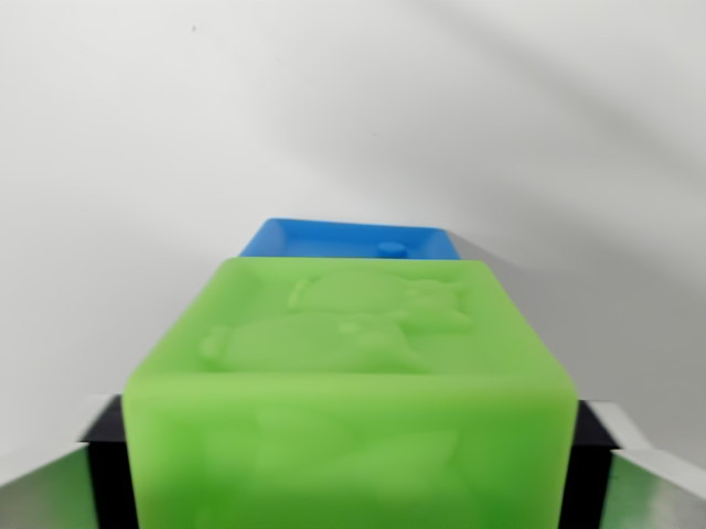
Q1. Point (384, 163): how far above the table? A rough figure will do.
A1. About 0 centimeters

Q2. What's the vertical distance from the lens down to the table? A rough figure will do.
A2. About 16 centimeters

